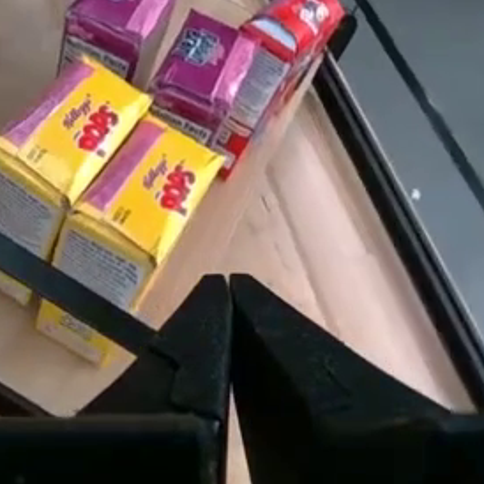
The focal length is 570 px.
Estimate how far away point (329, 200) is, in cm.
49.4
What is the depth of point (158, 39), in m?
0.31
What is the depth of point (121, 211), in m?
0.22
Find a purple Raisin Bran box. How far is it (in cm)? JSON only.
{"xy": [205, 66], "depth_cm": 28.1}
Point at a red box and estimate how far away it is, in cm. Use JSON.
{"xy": [295, 23], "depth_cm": 32.3}
